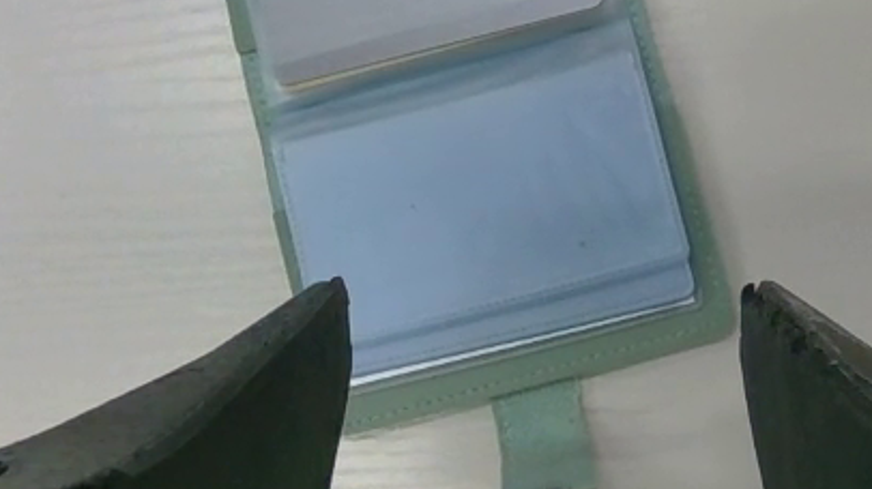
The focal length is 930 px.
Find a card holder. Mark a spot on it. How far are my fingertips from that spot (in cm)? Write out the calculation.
Where the fingertips would meet: pixel (541, 299), depth ≈ 15.0 cm
Card holder: pixel (464, 110), depth ≈ 23.0 cm
Ahead = object depth - fingertip depth = 23.0 - 15.0 = 8.0 cm
Right of the fingertips ≈ -2.0 cm
Down from the fingertips ≈ -3.8 cm
Straight-line distance = √(ahead² + right² + down²) = √(8.0² + (-2.0)² + (-3.8)²) = 9.1 cm
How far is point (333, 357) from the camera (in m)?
0.14
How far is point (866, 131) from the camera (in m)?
0.23
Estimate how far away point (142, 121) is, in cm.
24.3
